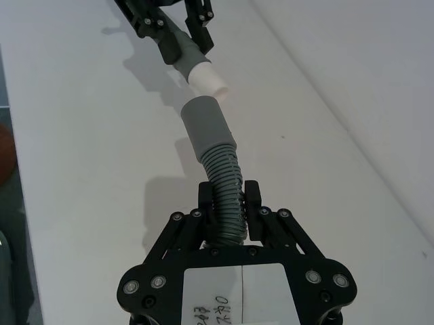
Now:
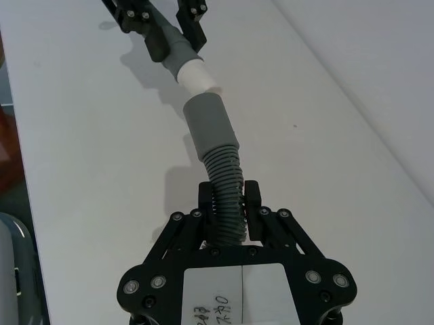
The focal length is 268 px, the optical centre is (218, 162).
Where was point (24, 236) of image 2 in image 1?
[1, 244]
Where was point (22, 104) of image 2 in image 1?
[15, 106]
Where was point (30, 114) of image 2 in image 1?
[23, 115]
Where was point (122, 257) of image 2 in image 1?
[115, 258]
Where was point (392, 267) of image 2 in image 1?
[371, 270]
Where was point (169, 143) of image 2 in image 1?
[161, 148]
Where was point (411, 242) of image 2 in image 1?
[388, 247]
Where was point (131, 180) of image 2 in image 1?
[125, 183]
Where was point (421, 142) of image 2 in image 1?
[396, 155]
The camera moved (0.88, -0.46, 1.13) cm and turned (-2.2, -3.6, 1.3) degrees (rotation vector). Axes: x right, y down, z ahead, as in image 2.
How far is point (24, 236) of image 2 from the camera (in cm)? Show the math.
Match in image 1: (1, 244)
Lens distortion: small
With the camera's turn undone = (1, 244) rotated by (2.2, 3.6, -1.3) degrees = (31, 234)
Shift in x = 31 - 24 = 7 px, too small to triangulate
Estimated depth: about 67.4 cm
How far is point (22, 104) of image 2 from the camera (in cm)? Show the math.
Match in image 1: (15, 106)
Lens distortion: small
With the camera's turn undone = (15, 106) rotated by (2.2, 3.6, -1.3) degrees = (38, 102)
Shift in x = 38 - 22 = 16 px
Pixels from centre = 38 - 218 = -180 px
Depth = (focal length * move right - pixels from centre * move ahead) / shift = (268 * 0.88 - (-180) * 1.13) / 16 = (235.84 - (-203.4)) / 16 = 439.24 / 16 = 27.5 cm
